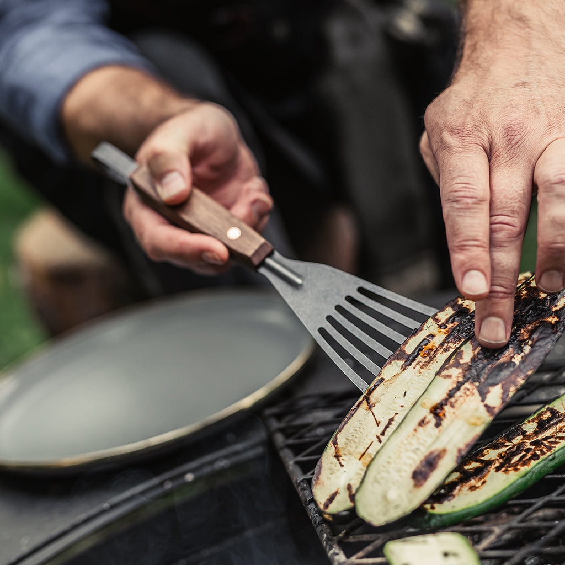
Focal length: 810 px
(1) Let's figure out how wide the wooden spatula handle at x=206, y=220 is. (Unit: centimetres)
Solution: 2.2 cm
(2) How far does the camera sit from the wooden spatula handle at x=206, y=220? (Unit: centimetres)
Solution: 51.2 cm
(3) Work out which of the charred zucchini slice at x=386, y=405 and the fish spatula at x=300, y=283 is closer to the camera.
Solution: the charred zucchini slice
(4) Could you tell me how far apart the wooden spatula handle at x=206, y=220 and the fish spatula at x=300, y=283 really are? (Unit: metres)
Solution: 0.082 m
